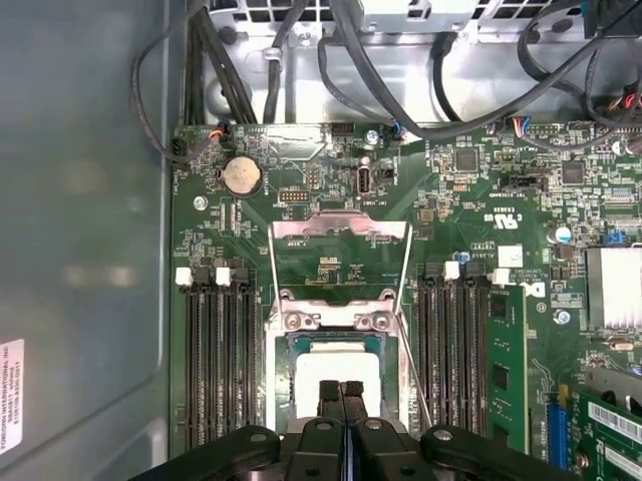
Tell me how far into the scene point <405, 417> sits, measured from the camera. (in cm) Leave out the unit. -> 20.9
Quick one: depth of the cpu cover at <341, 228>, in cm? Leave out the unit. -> 21.6
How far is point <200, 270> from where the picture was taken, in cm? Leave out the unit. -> 19.9
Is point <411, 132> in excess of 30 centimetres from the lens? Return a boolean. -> false
